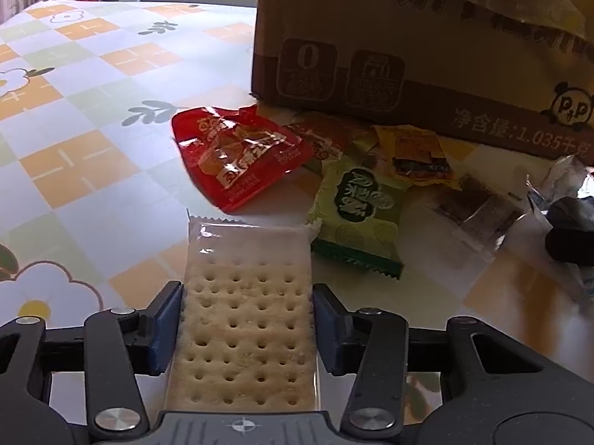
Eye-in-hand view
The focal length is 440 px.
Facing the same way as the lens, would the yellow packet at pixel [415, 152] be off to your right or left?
right

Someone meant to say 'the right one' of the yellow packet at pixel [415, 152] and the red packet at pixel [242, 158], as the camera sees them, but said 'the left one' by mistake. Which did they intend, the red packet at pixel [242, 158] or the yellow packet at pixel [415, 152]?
the yellow packet

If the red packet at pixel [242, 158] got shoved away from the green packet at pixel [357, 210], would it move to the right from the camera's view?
no

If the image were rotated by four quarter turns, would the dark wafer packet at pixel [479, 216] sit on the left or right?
right

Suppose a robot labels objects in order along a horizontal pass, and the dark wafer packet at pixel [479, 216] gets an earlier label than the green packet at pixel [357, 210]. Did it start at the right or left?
right

